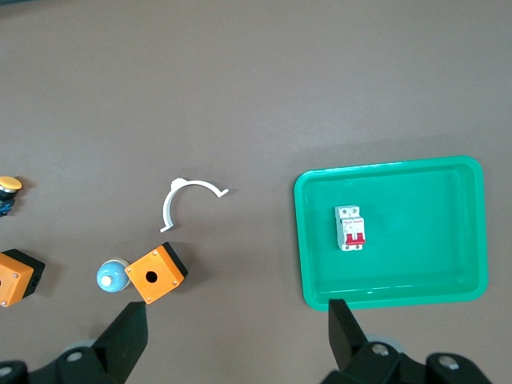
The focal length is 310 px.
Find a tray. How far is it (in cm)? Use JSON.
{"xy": [424, 254], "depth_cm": 57.6}
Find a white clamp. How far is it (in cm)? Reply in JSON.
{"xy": [178, 183], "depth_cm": 58.5}
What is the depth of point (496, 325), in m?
0.580
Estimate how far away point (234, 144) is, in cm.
58.4
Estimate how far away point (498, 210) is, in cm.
56.3
